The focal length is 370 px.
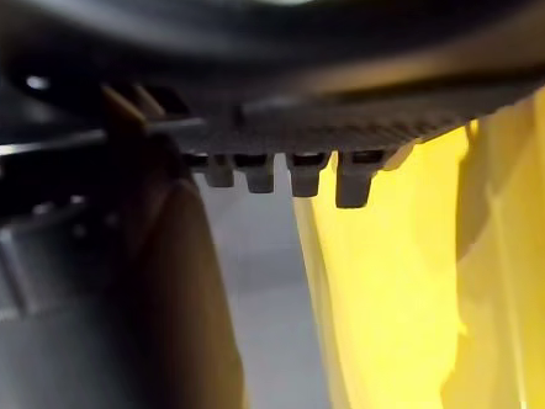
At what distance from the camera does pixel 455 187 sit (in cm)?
15.0

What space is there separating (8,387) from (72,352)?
1.3 cm

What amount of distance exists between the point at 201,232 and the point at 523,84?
6.0cm

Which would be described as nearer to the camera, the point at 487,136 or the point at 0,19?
the point at 0,19

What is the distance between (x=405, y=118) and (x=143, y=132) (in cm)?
4.4

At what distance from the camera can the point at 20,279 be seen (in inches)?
1.81

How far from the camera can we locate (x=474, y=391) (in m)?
0.153

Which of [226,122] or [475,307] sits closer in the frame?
[226,122]

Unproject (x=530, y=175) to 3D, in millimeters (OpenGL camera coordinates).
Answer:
(88, 9, -135)

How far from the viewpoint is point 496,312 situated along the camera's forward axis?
0.142m

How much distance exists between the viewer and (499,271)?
0.458ft

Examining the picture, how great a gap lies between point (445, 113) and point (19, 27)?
0.067 metres

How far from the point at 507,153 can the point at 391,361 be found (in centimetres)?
11.2

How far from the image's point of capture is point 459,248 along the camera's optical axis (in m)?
0.149

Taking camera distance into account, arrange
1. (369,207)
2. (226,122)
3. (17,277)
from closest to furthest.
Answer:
1. (17,277)
2. (226,122)
3. (369,207)

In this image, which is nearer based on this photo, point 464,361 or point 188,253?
point 188,253

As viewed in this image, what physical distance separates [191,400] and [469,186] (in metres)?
0.130

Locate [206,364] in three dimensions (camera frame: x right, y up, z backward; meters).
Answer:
(-0.012, -0.028, -0.063)

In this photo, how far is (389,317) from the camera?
18.5cm

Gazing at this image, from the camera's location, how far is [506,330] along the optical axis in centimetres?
13.9

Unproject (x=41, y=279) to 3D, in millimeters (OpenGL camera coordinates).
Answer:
(-30, -10, -46)

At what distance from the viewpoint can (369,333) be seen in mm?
200

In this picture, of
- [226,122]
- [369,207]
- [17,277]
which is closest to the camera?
[17,277]
